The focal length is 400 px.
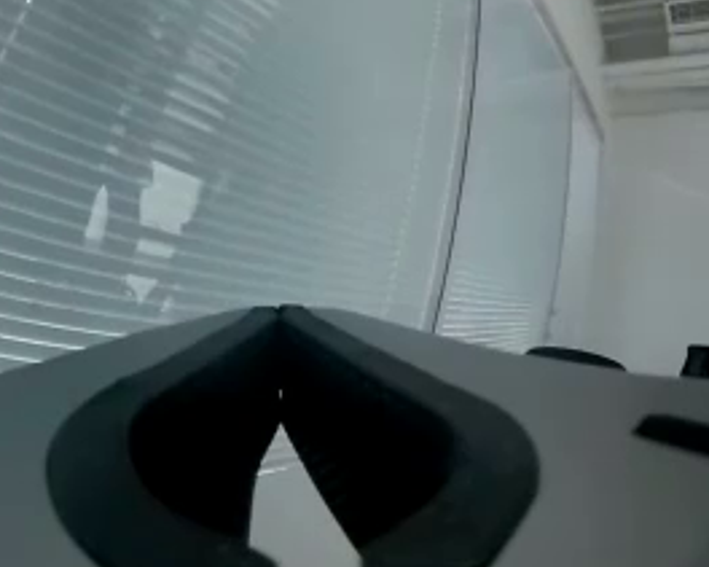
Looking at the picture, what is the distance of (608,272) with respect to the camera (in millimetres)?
2649

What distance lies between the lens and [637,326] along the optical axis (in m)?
2.555

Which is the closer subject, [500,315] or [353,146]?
[353,146]

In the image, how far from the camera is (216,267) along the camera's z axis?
0.512 m

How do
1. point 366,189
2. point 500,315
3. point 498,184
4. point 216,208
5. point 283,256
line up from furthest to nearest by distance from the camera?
point 500,315
point 498,184
point 366,189
point 283,256
point 216,208

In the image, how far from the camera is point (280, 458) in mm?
658

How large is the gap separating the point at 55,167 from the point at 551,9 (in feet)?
6.490

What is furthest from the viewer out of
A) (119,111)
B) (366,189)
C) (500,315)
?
(500,315)

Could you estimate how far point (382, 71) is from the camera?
68.0 cm

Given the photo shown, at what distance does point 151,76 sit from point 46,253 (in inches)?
9.00

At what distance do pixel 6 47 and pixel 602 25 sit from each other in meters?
3.606

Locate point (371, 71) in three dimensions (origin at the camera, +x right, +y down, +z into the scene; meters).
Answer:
(0.041, -0.371, 0.657)

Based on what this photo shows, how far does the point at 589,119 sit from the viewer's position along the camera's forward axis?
2132mm

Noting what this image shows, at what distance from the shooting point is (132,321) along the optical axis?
44.1cm

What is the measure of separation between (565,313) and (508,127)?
122.8 centimetres

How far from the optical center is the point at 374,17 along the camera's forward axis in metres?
0.637

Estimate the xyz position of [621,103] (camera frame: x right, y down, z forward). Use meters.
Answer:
(2.082, -1.178, 2.666)

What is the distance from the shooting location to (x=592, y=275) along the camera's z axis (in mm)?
2545

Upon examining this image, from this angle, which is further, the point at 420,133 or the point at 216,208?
the point at 420,133

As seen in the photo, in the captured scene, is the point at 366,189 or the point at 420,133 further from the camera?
the point at 420,133

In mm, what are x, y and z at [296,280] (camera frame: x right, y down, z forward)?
(-86, -2, 626)

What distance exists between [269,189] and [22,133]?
325 mm

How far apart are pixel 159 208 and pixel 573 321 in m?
2.351
